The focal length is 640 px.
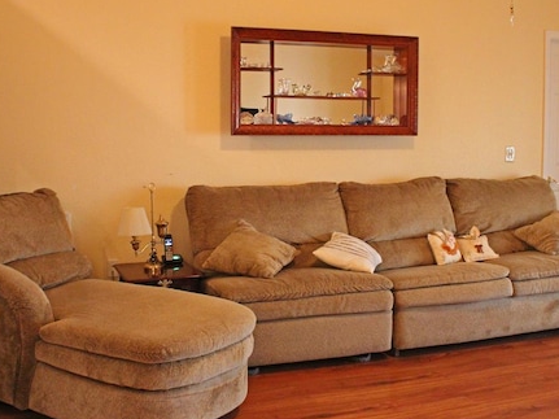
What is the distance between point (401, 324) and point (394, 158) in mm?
1390

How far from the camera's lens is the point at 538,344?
3935 mm

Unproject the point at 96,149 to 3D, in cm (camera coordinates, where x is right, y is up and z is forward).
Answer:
(-113, 37, 391)

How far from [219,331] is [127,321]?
39 centimetres

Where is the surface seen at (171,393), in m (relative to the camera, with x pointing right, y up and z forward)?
(-0.42, -0.72, 2.52)

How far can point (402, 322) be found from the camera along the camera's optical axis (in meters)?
3.63

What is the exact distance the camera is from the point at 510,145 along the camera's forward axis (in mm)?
4892

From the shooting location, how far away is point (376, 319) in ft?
11.7

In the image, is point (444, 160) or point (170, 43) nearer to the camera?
point (170, 43)

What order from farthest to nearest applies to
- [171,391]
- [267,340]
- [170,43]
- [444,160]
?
[444,160] → [170,43] → [267,340] → [171,391]

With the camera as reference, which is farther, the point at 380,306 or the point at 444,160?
the point at 444,160

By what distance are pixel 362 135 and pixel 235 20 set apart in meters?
1.16

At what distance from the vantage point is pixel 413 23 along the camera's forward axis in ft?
14.8

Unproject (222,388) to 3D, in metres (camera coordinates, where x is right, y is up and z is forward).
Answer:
(-0.24, -0.75, 2.71)

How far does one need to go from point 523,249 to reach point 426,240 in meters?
0.75

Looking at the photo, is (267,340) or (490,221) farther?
(490,221)

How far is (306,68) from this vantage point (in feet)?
13.7

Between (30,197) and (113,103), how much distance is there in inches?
31.7

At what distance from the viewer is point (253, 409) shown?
118 inches

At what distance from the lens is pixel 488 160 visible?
190 inches

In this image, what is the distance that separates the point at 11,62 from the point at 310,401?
2559mm

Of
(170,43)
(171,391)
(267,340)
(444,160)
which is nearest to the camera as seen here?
(171,391)

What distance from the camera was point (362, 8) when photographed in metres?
4.39
